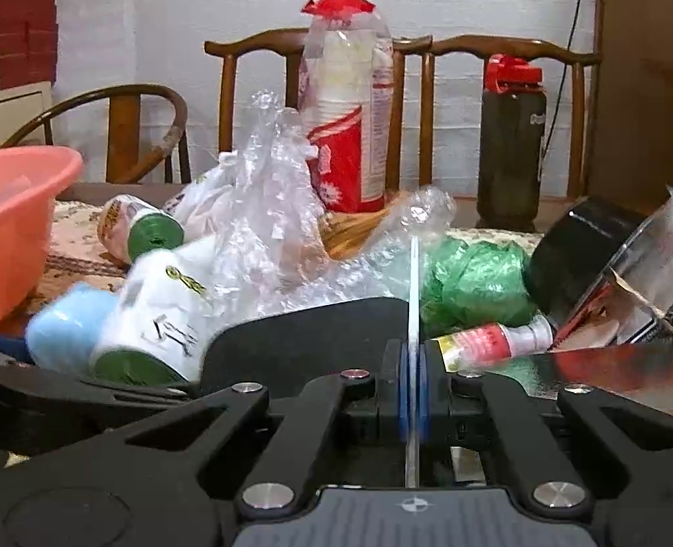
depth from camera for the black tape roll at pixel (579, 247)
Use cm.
Estimated at 22.8 cm.
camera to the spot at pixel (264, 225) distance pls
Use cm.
It's 25.2 cm away.
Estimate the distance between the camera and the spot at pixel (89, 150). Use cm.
The spot at pixel (89, 150) sits about 151.3 cm away.
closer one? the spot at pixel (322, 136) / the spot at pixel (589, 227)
The spot at pixel (589, 227) sits closer.
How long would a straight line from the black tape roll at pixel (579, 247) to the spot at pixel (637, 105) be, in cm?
Roughly 101.3 cm in a straight line.
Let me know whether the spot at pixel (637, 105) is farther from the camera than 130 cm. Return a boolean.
False
